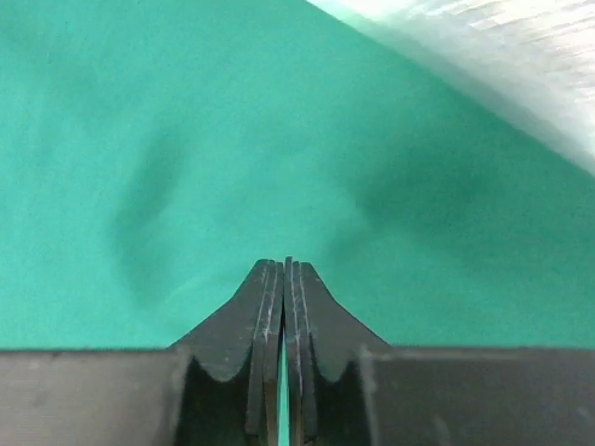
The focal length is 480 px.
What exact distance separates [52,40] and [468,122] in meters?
0.169

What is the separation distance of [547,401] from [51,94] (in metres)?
0.224

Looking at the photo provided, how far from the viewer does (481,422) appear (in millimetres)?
30

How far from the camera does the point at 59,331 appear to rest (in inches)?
10.86

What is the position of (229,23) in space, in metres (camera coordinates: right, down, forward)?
(-0.025, -0.073, 0.171)

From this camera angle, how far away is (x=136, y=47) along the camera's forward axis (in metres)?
0.184

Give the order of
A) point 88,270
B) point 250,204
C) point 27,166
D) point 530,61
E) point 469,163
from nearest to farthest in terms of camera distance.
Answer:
point 530,61, point 469,163, point 250,204, point 27,166, point 88,270

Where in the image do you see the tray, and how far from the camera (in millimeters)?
[578,27], 142 millimeters

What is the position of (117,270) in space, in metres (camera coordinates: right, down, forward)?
(-0.092, 0.024, 0.241)

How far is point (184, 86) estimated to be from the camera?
0.611 feet

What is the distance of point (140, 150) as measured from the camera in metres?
0.205

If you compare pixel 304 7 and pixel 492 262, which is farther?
pixel 492 262

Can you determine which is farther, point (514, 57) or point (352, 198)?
point (352, 198)

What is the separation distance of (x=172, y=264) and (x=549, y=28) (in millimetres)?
180

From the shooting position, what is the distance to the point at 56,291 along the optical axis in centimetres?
26.1

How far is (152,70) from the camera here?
18.7 cm

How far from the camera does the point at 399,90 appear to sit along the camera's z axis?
0.544 feet

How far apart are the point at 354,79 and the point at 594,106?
77mm
